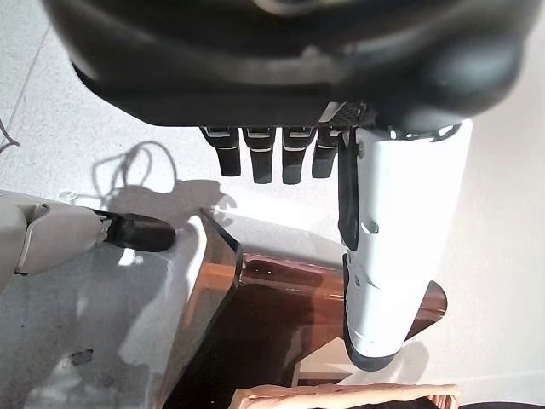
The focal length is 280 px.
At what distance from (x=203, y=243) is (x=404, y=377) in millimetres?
629

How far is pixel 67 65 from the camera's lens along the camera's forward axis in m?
0.503

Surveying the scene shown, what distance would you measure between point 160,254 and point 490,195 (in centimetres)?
104.6

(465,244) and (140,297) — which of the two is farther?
(465,244)

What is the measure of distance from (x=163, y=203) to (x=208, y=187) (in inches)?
3.69

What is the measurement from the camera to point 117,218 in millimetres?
468

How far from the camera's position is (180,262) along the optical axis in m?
0.542

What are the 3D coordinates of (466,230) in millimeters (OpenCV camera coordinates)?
(586, 91, 884)

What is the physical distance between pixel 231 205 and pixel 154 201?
151 millimetres

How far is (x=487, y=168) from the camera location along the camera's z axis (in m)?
0.963

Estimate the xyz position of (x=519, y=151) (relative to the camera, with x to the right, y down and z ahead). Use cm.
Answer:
(90.0, -19.2, 104.9)

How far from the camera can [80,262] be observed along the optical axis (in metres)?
0.477

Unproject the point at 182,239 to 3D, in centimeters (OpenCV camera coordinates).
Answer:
(-19.7, 7.4, 54.9)

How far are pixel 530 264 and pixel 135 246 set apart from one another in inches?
49.65

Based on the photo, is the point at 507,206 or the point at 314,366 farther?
the point at 507,206

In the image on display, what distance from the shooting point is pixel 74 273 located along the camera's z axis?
472mm

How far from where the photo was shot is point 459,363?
0.808m

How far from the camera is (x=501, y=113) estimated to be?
3.385 ft

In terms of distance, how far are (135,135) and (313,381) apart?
622 mm

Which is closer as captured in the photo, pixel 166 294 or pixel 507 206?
pixel 166 294

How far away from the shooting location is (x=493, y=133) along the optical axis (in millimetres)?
999
